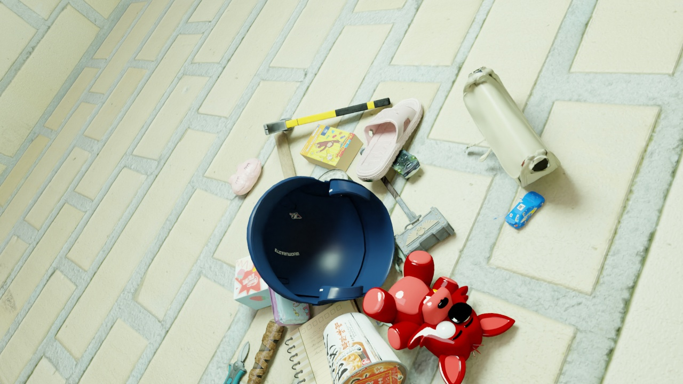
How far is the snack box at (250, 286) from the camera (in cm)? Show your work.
Edges: (249, 256), (249, 307)
Physical size parallel to the image plane ~ 10.9 cm
Size in pixels = 307 - 256 = 51 px
Focal length ~ 490 px
Depth = focal length * physical size / size in pixels = 490 * 10.9 / 51 = 104.7 cm
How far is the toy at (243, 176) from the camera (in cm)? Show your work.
Edges: (258, 159), (233, 193)
Physical size parallel to the image plane ~ 11.0 cm
Size in pixels = sqrt((258 - 233)**2 + (193 - 159)**2) = 42 px
Depth = focal length * physical size / size in pixels = 490 * 11.0 / 42 = 128.3 cm
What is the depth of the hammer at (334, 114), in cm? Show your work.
Edges: (263, 130), (389, 99)
Physical size parallel to the image plane ~ 31.2 cm
Size in pixels = sqrt((389 - 263)**2 + (130 - 99)**2) = 130 px
Depth = focal length * physical size / size in pixels = 490 * 31.2 / 130 = 117.6 cm
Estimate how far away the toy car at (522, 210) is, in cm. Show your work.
Edges: (539, 193), (510, 225)
Physical size parallel to the image plane ~ 7.3 cm
Size in pixels = sqrt((539 - 510)**2 + (225 - 193)**2) = 43 px
Depth = focal length * physical size / size in pixels = 490 * 7.3 / 43 = 83.2 cm
